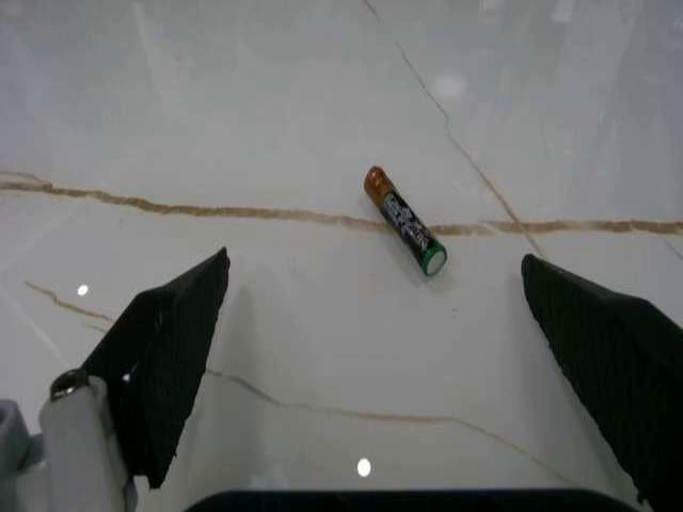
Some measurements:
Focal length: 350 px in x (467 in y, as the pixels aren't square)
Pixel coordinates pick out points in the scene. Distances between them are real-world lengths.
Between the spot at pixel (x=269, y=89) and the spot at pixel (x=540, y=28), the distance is 17.0 cm.
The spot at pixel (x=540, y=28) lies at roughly 21.2 cm from the camera.
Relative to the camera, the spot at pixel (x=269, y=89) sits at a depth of 19.8 cm.
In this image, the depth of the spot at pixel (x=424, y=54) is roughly 20.5 cm.
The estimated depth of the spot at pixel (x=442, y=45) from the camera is 20.9 cm.
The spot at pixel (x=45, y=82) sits 22.8 cm from the camera.
